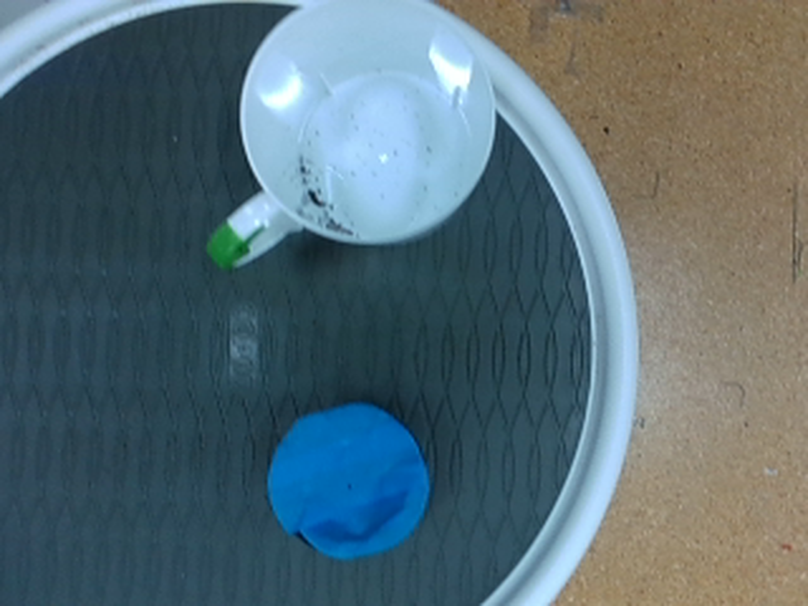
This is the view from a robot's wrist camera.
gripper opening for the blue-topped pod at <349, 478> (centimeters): 5.2
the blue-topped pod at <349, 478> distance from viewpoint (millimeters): 263
